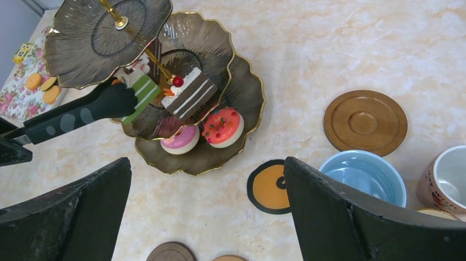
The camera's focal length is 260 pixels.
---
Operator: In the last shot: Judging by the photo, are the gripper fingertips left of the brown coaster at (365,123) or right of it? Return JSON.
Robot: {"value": "left"}
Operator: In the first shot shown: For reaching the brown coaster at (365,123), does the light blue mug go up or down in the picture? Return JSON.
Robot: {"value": "up"}
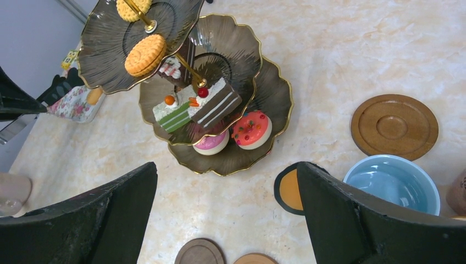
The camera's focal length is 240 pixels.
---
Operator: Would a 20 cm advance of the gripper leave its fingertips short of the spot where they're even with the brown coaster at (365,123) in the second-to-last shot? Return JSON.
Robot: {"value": false}
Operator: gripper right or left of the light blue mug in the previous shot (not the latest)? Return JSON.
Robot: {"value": "left"}
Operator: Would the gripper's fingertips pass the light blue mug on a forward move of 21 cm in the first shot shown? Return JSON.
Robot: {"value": true}
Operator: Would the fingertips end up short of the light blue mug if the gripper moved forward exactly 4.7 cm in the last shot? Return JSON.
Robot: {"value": true}
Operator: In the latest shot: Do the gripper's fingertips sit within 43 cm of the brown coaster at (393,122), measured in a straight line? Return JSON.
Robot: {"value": true}
